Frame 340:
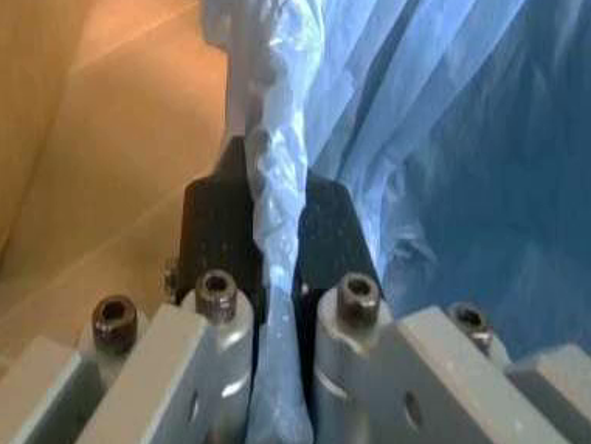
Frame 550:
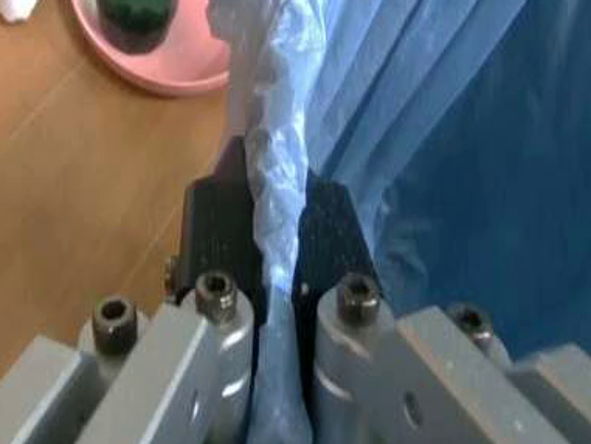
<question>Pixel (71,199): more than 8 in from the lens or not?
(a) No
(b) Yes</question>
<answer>(b)</answer>
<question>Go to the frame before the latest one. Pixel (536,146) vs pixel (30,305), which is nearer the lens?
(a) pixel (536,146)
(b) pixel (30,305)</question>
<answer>(a)</answer>
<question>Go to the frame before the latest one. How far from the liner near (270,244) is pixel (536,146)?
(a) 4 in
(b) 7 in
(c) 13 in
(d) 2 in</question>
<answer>(b)</answer>
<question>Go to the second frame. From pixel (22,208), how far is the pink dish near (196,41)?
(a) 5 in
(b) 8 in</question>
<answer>(b)</answer>
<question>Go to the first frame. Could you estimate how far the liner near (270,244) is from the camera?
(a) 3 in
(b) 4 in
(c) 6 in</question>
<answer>(b)</answer>
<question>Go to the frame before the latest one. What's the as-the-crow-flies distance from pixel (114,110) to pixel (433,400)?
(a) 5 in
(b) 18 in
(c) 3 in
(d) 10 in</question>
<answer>(b)</answer>
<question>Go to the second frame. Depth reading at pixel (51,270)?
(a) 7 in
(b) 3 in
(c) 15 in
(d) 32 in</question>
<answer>(c)</answer>
